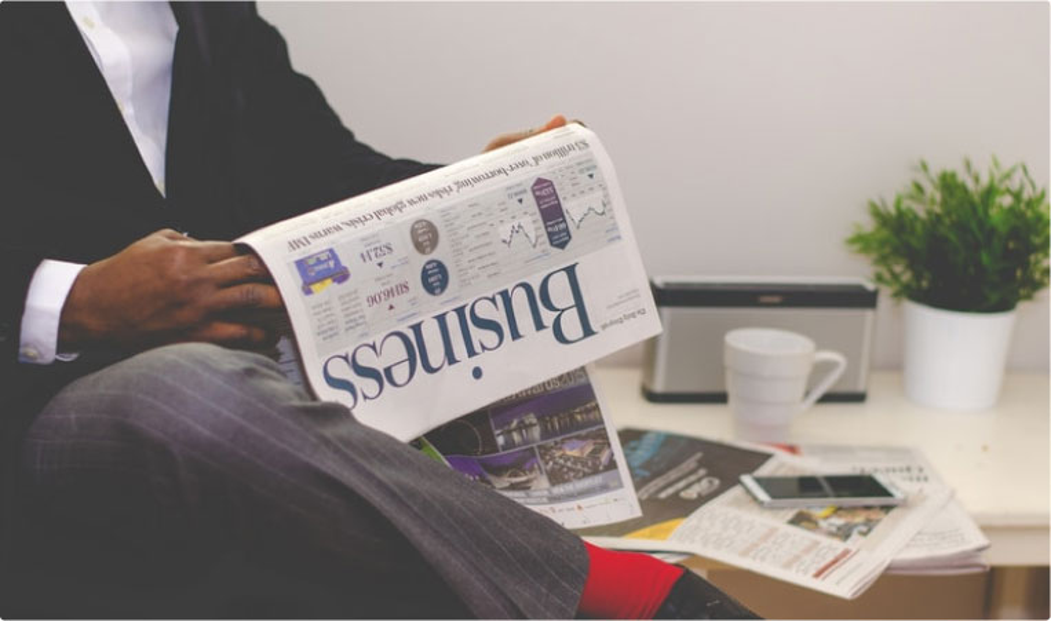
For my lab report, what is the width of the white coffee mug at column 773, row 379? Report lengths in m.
0.11 metres.
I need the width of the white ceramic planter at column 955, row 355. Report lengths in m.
0.10 metres.
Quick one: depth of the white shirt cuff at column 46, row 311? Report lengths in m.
1.13 metres.
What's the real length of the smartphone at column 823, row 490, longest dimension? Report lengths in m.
0.14 metres.
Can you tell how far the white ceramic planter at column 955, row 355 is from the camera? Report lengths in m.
1.57 metres.
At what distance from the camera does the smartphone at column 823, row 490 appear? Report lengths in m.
1.38 metres.
